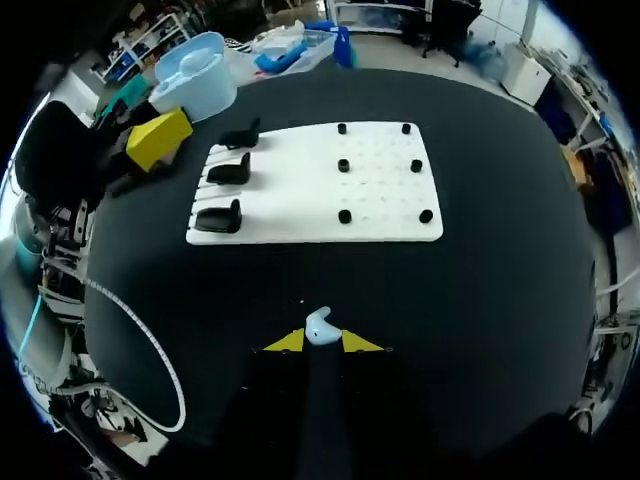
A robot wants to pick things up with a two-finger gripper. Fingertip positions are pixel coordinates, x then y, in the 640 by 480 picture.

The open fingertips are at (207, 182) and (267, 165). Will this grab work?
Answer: Yes

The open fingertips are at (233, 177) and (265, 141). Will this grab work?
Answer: No

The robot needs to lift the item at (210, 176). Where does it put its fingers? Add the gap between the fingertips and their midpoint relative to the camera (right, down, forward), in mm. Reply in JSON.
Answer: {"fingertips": [[230, 195], [237, 162]], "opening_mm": 48, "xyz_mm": [-110, -89, 229]}

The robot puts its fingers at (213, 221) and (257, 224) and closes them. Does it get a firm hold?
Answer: No

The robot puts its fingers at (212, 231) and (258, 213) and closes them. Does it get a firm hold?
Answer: No

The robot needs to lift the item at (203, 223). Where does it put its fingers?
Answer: [[222, 245], [227, 204]]

